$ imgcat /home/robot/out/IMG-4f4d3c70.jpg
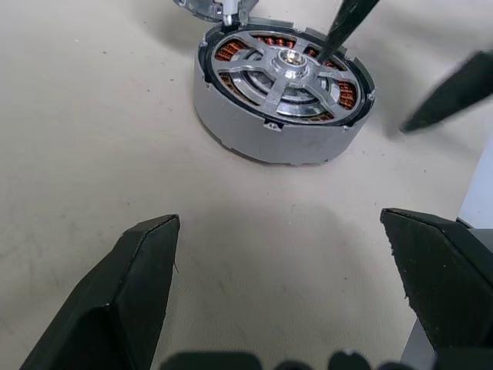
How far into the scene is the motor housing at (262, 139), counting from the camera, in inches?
5.5 in
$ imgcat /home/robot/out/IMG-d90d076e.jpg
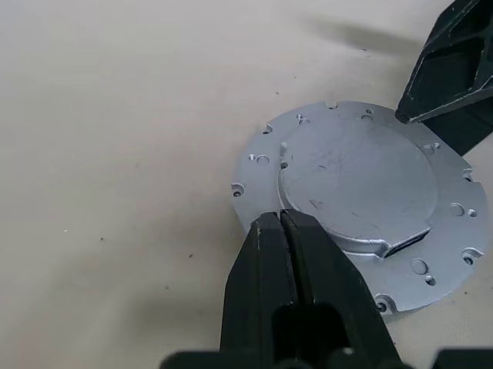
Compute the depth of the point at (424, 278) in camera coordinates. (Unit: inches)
3.9 in
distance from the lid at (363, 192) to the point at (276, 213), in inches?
1.4 in
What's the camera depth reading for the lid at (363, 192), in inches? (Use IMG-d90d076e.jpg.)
4.6 in
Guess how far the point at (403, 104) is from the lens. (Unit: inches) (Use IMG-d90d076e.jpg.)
5.2 in
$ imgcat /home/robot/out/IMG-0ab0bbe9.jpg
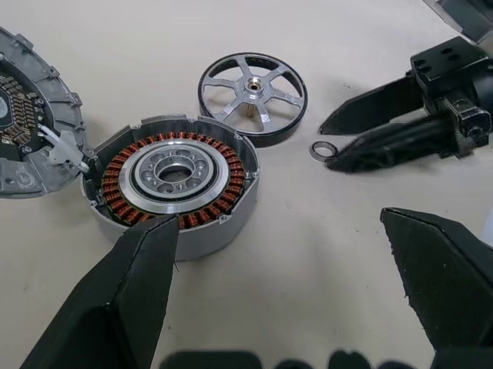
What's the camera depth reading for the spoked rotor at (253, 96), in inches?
8.2 in
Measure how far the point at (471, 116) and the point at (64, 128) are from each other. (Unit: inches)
8.0 in
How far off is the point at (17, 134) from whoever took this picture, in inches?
5.0 in
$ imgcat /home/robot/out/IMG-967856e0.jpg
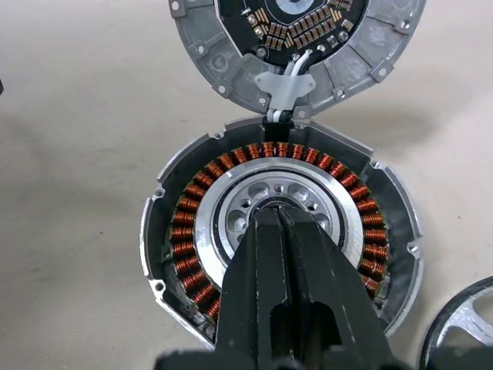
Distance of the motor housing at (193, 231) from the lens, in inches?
4.3 in
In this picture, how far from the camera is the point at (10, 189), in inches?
5.8 in
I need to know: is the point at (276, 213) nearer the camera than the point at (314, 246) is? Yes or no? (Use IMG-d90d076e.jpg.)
no
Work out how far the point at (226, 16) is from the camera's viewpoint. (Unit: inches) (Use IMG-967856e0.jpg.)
4.3 in
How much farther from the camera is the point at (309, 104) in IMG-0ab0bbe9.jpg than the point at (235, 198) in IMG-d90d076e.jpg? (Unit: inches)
4.9 in
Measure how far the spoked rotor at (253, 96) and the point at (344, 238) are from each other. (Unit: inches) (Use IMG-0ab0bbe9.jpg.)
4.4 in
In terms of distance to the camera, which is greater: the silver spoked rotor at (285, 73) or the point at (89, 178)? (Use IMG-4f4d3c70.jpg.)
the silver spoked rotor at (285, 73)
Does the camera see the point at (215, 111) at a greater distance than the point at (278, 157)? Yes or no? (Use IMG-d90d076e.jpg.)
yes
